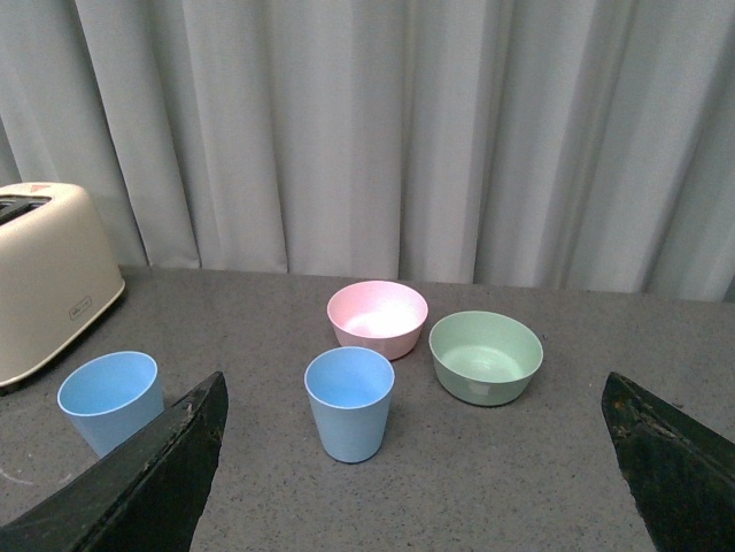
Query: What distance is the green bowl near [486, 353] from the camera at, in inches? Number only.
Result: 21.1
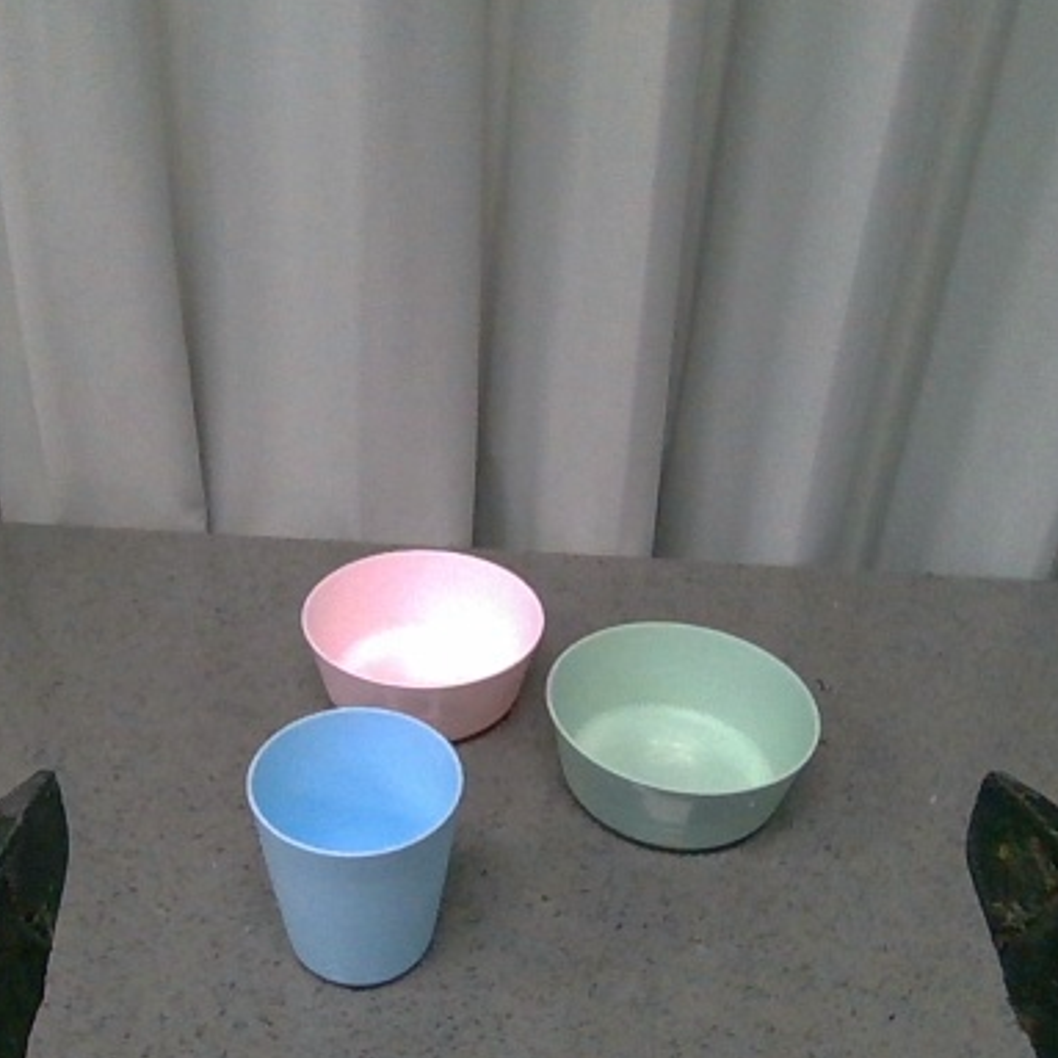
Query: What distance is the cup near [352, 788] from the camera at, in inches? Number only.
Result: 17.2
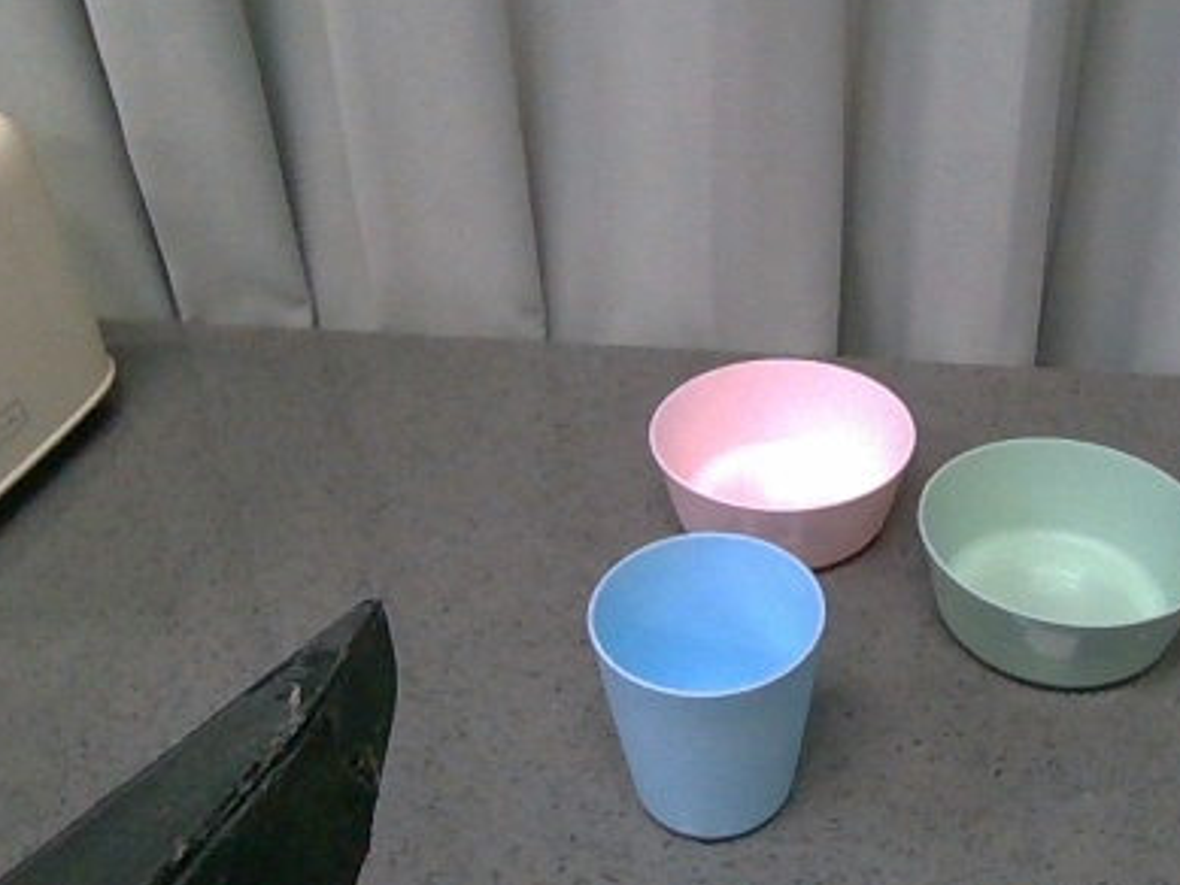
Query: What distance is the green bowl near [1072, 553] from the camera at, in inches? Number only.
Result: 21.0
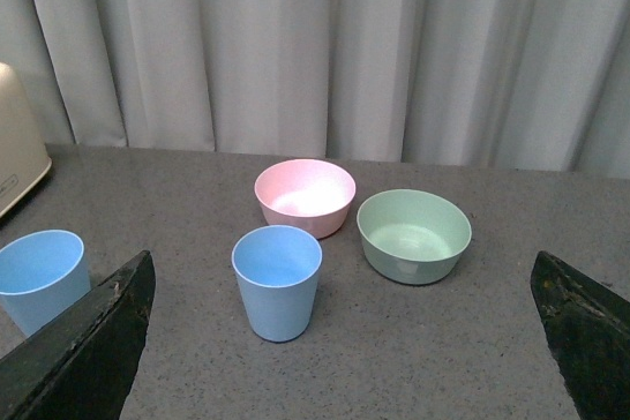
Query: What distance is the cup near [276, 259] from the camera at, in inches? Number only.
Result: 17.1
